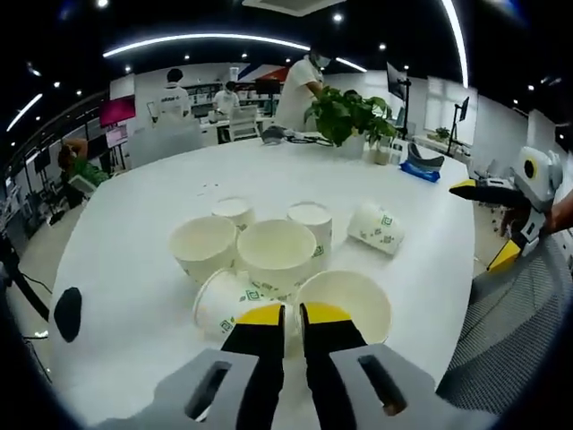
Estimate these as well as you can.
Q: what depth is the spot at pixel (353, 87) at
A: 494 centimetres
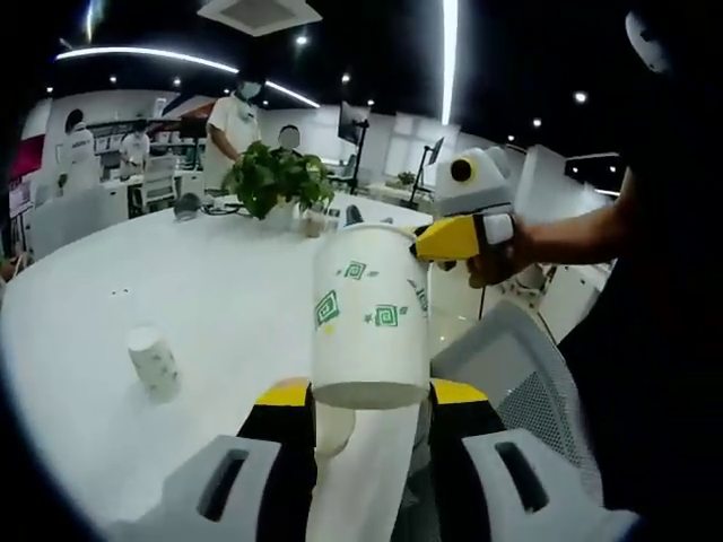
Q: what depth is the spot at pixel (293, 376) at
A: 30 centimetres
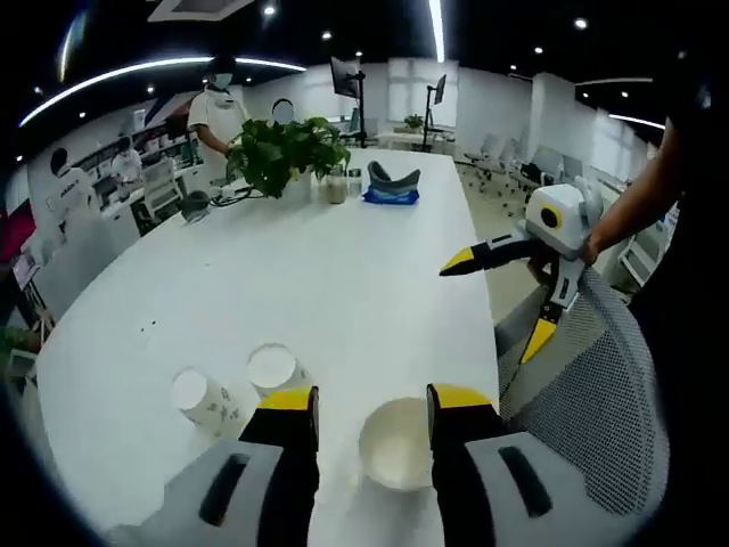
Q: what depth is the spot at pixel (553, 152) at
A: 213 centimetres
